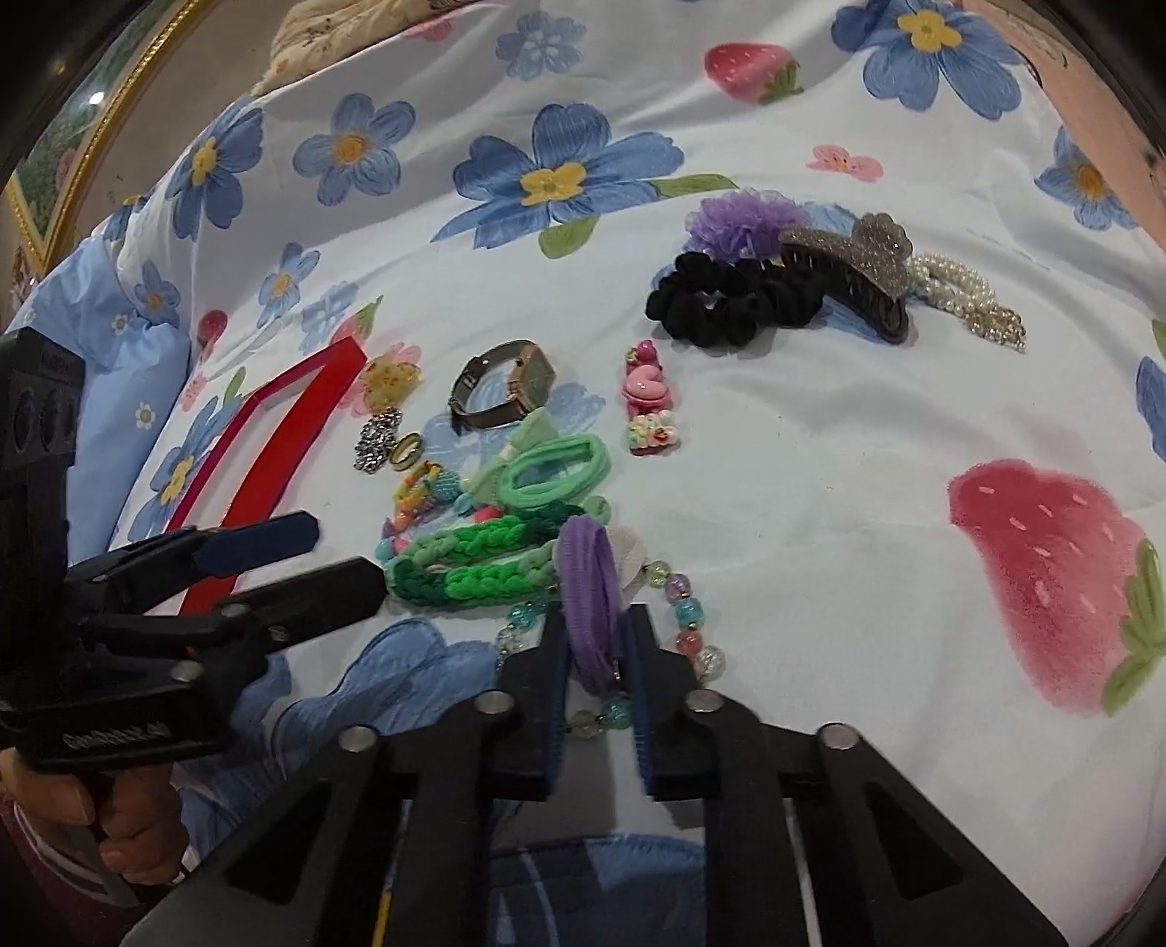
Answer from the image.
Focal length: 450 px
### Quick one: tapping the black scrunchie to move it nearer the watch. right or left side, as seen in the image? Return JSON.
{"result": "right"}

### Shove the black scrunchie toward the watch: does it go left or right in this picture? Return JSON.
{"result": "left"}

